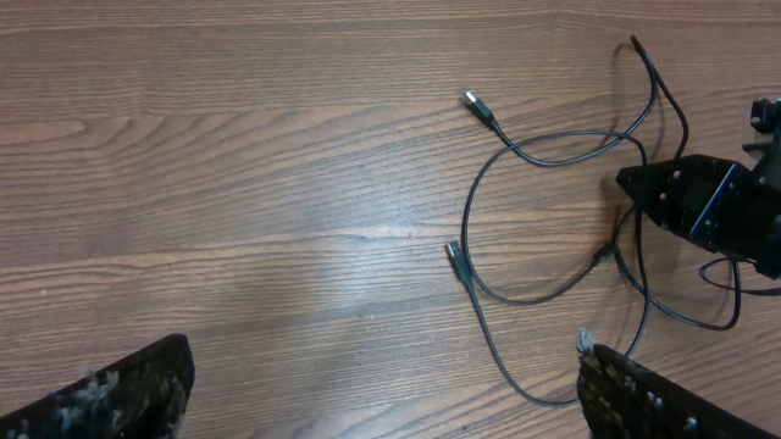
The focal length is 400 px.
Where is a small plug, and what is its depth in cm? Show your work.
Position in the image: (478, 109)
Edge pixels: (464, 94), (493, 123)
Apparent size = √((493 − 464)² + (123 − 94)²) = 41 px
Actual size ≈ 4.3 cm
Distance from the camera = focal length × actual size ÷ apparent size = 400 × 4.3 ÷ 41 = 42.0 cm
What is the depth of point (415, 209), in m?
0.389
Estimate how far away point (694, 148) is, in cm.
45.5
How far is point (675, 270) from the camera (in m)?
0.428
